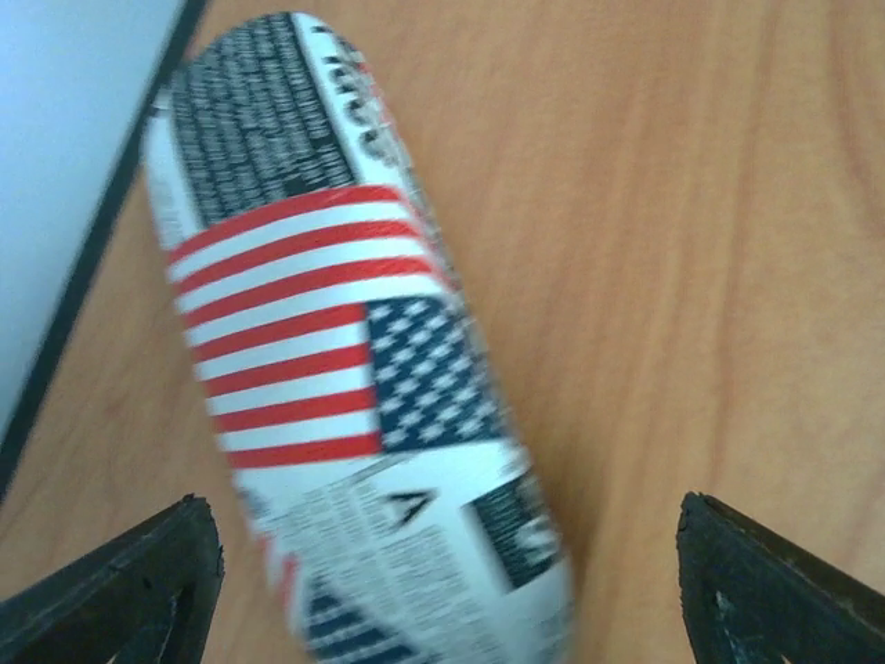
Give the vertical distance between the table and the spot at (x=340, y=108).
3.6 cm
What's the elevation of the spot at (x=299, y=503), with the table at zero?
3.5 cm
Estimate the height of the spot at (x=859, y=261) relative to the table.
0.0 cm
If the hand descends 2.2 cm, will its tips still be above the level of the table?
yep
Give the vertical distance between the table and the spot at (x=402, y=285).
3.6 cm
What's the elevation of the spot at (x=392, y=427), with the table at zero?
3.7 cm
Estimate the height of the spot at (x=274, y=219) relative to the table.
3.9 cm
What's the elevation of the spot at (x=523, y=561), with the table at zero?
3.0 cm
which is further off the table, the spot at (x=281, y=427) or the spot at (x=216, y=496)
the spot at (x=281, y=427)
